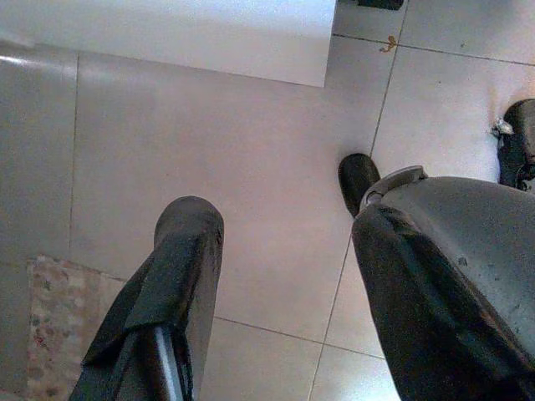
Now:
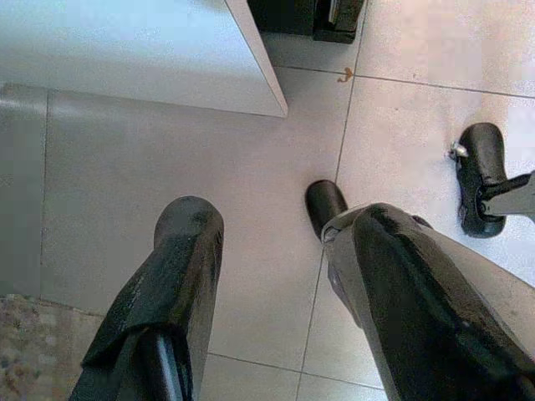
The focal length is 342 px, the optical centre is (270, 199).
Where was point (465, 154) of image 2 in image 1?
[510, 131]
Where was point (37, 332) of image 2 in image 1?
[66, 294]
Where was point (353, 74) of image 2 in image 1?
[396, 44]
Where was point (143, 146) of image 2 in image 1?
[174, 113]
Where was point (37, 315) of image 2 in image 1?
[66, 277]
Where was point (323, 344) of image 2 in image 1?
[347, 317]
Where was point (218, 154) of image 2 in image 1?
[251, 124]
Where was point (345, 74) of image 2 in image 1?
[388, 44]
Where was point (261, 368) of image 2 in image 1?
[284, 338]
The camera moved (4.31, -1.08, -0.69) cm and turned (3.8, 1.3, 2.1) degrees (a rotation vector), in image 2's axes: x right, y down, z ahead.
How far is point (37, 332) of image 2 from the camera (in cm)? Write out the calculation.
In image 1: (66, 294)
Lens distortion: small
Corrected for the turn = (66, 294) rotated by (-3.8, -1.3, -2.1) degrees = (55, 328)
Shift in x = 55 - 37 = 18 px
Pixels from centre = 55 - 270 = -215 px
Depth = (focal length * move right - pixels from centre * move ahead) / shift = (342 * 4.31 - (-215) * (-0.69)) / 18 = (1474.02 - 148.35) / 18 = 1325.67 / 18 = 73.6 cm
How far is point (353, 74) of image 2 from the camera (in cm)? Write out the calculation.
In image 1: (396, 44)
Lens distortion: small
Corrected for the turn = (396, 44) rotated by (-3.8, -1.3, -2.1) degrees = (379, 67)
Shift in x = 379 - 353 = 26 px
Pixels from centre = 379 - 270 = 109 px
Depth = (focal length * move right - pixels from centre * move ahead) / shift = (342 * 4.31 - 109 * (-0.69)) / 26 = (1474.02 - (-75.21)) / 26 = 1549.23 / 26 = 59.6 cm
